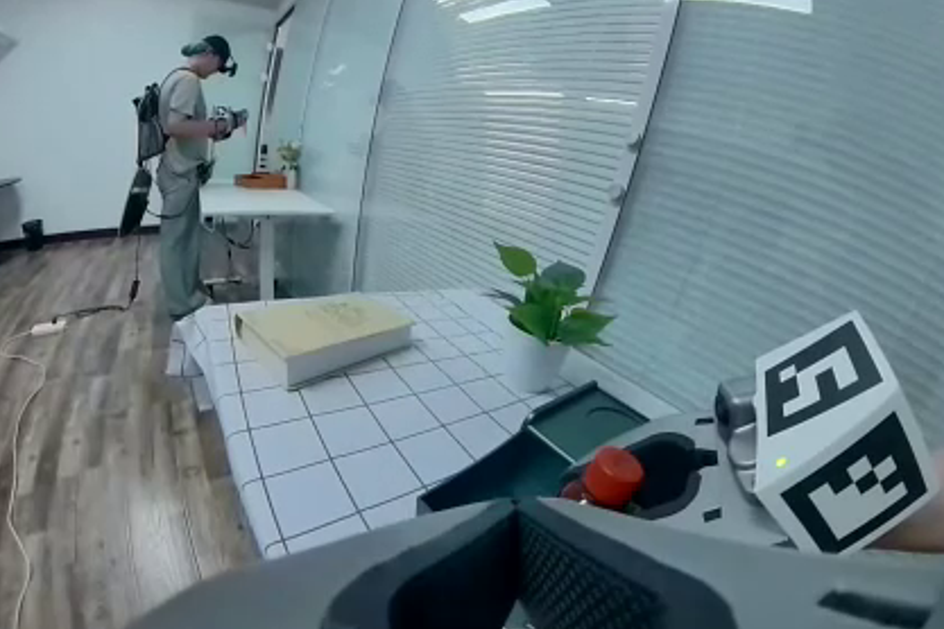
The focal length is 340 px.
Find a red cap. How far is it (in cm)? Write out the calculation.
Pixel: (612, 476)
Edges: (586, 464), (637, 489)
Size in the image = √((637 − 586)² + (489 − 464)²) = 57 px
Physical size ≈ 3.1 cm
Distance from the camera = focal length × physical size ÷ size in the image = 340 × 3.1 ÷ 57 = 18.5 cm
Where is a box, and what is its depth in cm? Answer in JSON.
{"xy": [562, 426], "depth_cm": 34.4}
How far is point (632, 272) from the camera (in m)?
0.637
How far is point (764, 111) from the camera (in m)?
0.430
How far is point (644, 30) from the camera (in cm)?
51.5
